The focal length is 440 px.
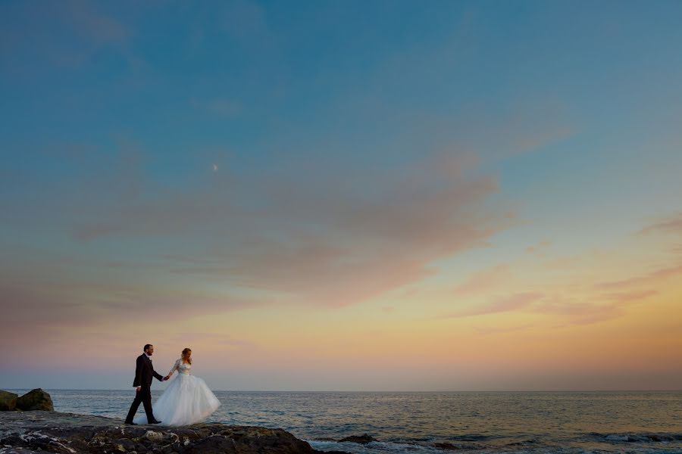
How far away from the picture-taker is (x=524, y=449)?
25.9 meters

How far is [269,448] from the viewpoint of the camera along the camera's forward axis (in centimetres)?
1534

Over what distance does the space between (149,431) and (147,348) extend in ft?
11.2

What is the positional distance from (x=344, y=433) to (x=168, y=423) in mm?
20592

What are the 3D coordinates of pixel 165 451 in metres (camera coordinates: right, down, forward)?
(-5.37, 6.88, 13.54)

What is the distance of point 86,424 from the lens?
603 inches

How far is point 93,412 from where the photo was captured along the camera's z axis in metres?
53.8

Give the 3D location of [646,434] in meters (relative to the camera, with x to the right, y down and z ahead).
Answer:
(23.14, 15.78, 33.56)

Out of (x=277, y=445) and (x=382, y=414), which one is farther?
(x=382, y=414)

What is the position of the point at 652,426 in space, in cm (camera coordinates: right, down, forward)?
(2941, 1883, 4172)

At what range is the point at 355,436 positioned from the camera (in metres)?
29.2

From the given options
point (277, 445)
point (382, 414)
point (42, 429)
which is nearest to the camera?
point (42, 429)

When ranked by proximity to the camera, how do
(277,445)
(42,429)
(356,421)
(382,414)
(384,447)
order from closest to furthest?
(42,429), (277,445), (384,447), (356,421), (382,414)

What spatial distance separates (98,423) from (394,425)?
31795 mm

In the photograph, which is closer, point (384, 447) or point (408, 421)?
point (384, 447)

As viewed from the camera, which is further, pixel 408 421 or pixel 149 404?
pixel 408 421

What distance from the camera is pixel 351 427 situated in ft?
128

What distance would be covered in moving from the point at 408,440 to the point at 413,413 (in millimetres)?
33965

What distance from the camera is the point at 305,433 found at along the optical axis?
3341 cm

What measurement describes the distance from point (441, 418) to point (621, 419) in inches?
789

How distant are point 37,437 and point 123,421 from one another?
5419mm

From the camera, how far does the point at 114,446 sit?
1309cm

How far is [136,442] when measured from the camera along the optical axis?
13.5 m
